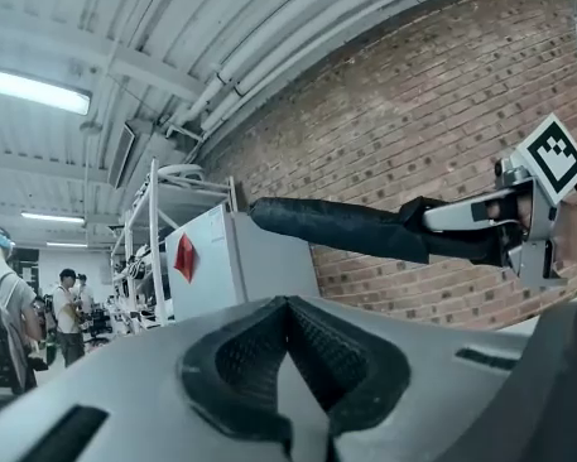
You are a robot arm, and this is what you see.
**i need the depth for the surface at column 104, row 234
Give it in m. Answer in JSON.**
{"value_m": 2.853}

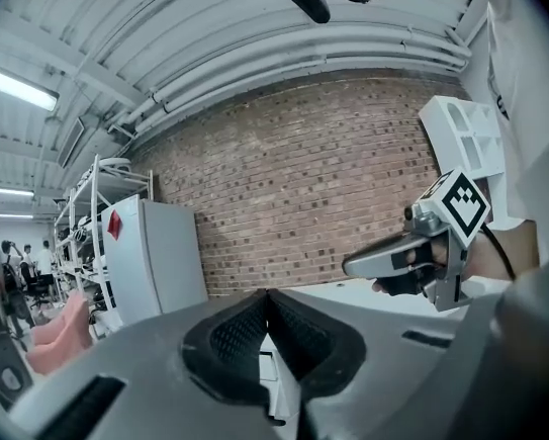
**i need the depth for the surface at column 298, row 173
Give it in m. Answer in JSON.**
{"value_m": 1.119}

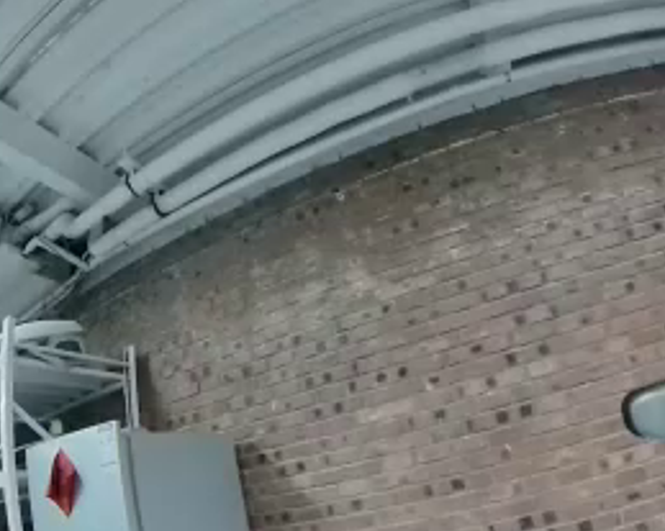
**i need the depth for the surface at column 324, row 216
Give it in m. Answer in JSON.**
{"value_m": 1.660}

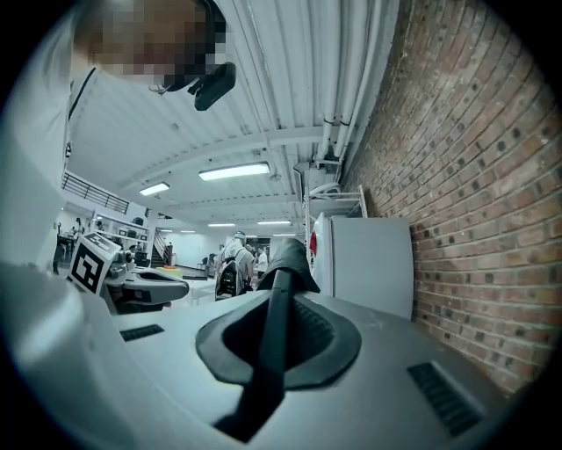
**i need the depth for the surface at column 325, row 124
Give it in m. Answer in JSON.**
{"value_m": 1.087}

